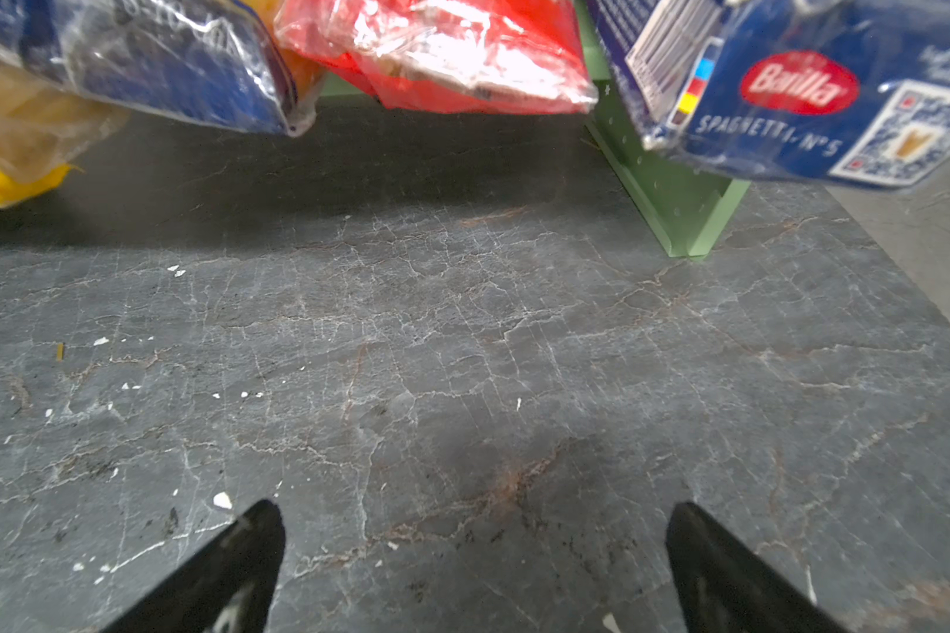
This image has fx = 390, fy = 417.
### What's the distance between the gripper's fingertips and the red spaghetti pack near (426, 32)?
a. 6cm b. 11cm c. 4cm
b

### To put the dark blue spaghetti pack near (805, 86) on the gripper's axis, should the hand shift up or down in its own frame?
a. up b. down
a

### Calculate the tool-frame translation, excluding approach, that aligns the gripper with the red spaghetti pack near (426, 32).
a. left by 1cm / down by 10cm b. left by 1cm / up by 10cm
b

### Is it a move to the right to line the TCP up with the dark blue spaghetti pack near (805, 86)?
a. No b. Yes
b

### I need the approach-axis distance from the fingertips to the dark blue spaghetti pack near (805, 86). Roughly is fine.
3cm

